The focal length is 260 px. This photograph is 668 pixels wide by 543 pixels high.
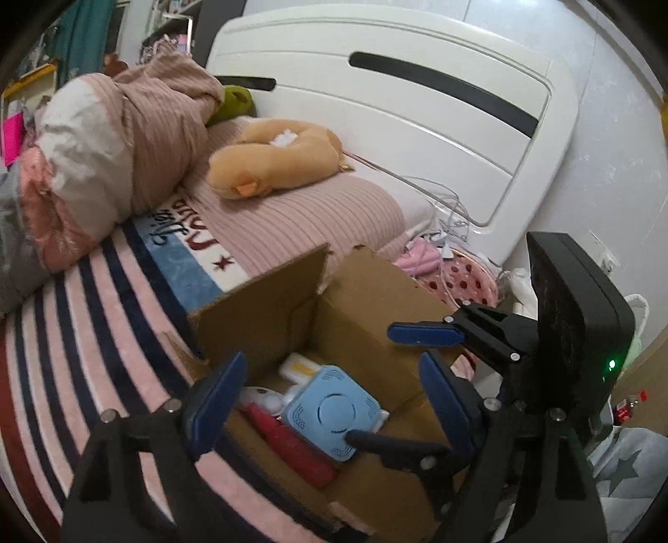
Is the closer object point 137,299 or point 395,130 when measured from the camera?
point 137,299

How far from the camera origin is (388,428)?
225mm

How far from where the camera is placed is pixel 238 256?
0.41 meters

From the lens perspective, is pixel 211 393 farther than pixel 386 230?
No

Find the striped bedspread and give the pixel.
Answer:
(104, 334)

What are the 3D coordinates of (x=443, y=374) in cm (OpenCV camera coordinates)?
(4.7, 3.8, 9.6)

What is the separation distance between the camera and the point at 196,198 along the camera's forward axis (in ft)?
1.65

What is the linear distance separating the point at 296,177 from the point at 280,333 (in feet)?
1.05

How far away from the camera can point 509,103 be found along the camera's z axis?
36.5 centimetres

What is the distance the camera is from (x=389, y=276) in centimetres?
23.5

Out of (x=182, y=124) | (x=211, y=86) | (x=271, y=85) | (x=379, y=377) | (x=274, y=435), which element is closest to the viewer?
(x=274, y=435)

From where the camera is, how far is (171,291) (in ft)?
1.16

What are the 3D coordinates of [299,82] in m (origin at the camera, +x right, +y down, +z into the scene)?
(-0.109, -0.651, 0.640)

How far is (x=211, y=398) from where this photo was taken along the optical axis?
80 mm

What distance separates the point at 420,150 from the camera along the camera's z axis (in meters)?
0.55

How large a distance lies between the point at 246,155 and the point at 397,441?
466 millimetres

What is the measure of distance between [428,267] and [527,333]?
342 millimetres

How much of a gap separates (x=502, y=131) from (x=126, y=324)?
2.668ft
